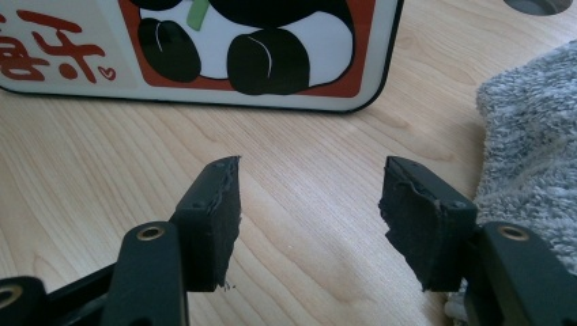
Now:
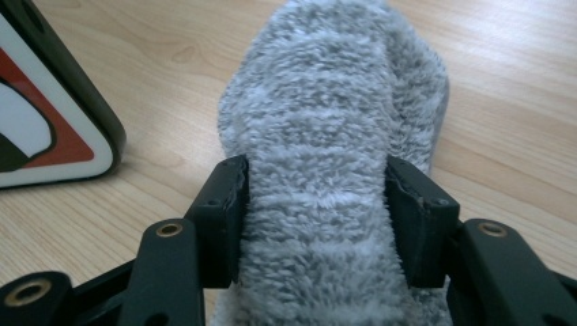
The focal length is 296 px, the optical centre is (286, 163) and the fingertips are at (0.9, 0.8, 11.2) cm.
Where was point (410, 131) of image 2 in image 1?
out of view
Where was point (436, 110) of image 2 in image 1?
out of view
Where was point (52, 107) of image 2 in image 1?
[365, 51]
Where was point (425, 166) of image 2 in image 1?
out of view
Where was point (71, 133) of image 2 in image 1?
[358, 74]
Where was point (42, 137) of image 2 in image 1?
[334, 73]
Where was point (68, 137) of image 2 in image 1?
[352, 77]
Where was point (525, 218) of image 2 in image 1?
out of view
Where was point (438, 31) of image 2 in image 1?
out of view
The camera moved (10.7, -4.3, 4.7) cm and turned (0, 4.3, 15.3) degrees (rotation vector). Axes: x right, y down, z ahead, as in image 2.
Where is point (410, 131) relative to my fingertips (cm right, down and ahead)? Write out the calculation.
In image 1: out of view, so can't triangulate
Estimated depth ≈ 10.4 cm
Right of the camera = (x - centre x) × depth / focal length = (410 - 286) × 10.4 / 296 = 4.4 cm
Down from the camera = (y - centre y) × depth / focal length = (131 - 163) × 10.4 / 296 = -1.1 cm
Offset = (right, down, depth) - fingertips = (4.4, -1.1, 10.4) - (0.9, 0.8, 11.2) = (3.5, -1.9, -0.8) cm
Between the fingers? no
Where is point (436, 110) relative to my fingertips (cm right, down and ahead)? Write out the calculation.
In image 1: out of view, so can't triangulate
Estimated depth ≈ 10.3 cm
Right of the camera = (x - centre x) × depth / focal length = (436 - 286) × 10.3 / 296 = 5.2 cm
Down from the camera = (y - centre y) × depth / focal length = (110 - 163) × 10.3 / 296 = -1.8 cm
Offset = (right, down, depth) - fingertips = (5.2, -1.8, 10.3) - (0.9, 0.8, 11.2) = (4.3, -2.6, -0.9) cm
Between the fingers? no
